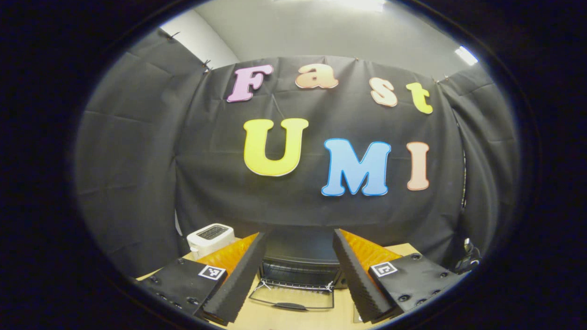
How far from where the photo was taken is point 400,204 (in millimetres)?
645

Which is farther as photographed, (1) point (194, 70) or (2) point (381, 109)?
(1) point (194, 70)

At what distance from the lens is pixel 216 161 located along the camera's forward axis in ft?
2.514

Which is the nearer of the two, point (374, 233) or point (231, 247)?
point (231, 247)

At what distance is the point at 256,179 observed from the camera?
0.738m

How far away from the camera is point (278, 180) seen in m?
0.726

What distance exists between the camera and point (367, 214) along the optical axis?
0.668 metres

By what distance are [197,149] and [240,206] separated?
0.476m

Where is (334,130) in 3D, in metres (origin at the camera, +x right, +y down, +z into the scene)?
(0.200, -0.193, 0.700)

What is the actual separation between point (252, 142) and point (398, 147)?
0.780 m

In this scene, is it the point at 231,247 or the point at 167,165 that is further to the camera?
the point at 167,165

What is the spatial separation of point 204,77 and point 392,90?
4.364ft

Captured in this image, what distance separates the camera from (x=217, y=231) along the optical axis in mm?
548

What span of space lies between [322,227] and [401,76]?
1202mm

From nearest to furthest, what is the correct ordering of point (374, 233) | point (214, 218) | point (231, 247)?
point (231, 247), point (374, 233), point (214, 218)

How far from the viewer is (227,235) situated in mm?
542

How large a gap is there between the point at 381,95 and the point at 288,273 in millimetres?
1079

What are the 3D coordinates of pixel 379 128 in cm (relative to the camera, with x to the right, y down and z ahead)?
(44.8, -21.8, 67.4)

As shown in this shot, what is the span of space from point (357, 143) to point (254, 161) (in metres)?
0.527

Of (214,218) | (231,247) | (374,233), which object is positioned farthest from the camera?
(214,218)

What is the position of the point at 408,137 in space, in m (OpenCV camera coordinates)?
(0.646, -0.179, 0.652)

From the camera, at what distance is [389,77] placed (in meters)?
0.652

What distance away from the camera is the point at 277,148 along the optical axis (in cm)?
73.5
